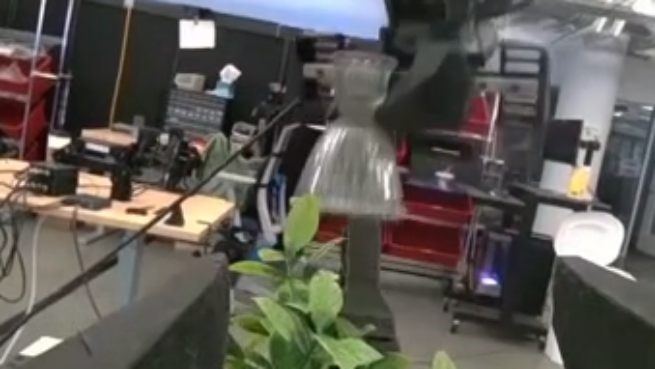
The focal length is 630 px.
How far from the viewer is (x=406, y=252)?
183.70 inches

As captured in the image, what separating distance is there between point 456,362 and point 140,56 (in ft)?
10.256

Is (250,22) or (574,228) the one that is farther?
(250,22)

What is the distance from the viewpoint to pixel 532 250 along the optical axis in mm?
4178

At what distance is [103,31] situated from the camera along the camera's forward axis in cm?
469.7

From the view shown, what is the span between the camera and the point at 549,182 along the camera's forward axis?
4282 millimetres

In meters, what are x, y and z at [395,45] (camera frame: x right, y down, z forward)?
(0.047, -0.096, 0.432)

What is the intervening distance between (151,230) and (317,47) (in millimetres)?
1602

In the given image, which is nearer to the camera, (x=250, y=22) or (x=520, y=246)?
(x=520, y=246)

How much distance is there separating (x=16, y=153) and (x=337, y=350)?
2442mm

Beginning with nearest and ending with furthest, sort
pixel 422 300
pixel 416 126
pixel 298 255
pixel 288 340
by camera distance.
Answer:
pixel 288 340, pixel 298 255, pixel 416 126, pixel 422 300

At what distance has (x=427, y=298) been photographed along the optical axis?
456.3 centimetres

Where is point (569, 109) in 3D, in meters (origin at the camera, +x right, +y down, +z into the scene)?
(1.906, -0.594, 4.887)

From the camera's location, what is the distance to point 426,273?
467.0 cm

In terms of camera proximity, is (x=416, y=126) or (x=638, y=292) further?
(x=416, y=126)

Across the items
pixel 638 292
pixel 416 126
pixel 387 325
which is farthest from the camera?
pixel 387 325

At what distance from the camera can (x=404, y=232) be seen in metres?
4.662

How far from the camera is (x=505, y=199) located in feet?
14.085

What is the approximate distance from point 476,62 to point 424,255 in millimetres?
4350

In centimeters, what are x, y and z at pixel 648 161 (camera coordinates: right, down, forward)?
(252.7, -18.2, 485.6)

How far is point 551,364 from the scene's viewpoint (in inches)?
147.89

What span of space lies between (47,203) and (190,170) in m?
0.794

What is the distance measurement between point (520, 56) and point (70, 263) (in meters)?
3.675
